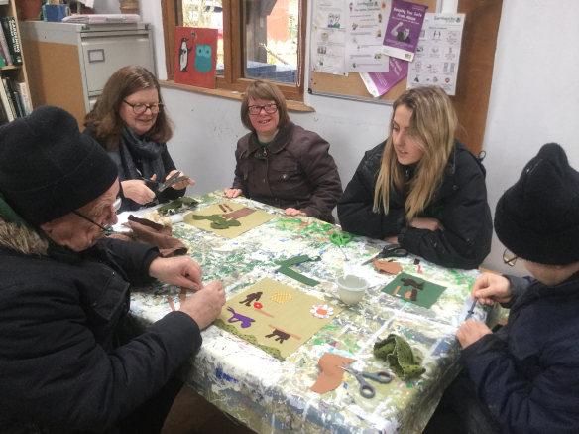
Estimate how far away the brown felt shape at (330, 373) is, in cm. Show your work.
Edge pixels: (333, 353), (321, 394)
Actual size parallel to the image plane: about 9.7 cm
Apparent size = sqrt((333 - 321)^2 + (394 - 353)^2) = 43 px
Focal length: about 440 px
Depth = focal length * actual size / apparent size = 440 * 9.7 / 43 = 99.3 cm
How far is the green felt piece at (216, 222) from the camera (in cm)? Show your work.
Edge pixels: (195, 220), (236, 220)
Actual size parallel to the image plane: about 17.6 cm
Apparent size = 236 - 195 = 41 px
Depth = focal length * actual size / apparent size = 440 * 17.6 / 41 = 188.9 cm
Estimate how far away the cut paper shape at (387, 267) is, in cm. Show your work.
Edge pixels: (372, 263), (402, 268)
Actual size parallel to the image plane: about 10.2 cm
Apparent size = sqrt((402 - 372)^2 + (268 - 263)^2) = 30 px
Depth = focal length * actual size / apparent size = 440 * 10.2 / 30 = 149.6 cm
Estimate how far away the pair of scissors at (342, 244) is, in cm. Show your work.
Edge pixels: (345, 233), (346, 260)
Actual size parallel to the image plane: about 10.7 cm
Apparent size = sqrt((346 - 345)^2 + (260 - 233)^2) = 27 px
Depth = focal length * actual size / apparent size = 440 * 10.7 / 27 = 174.4 cm
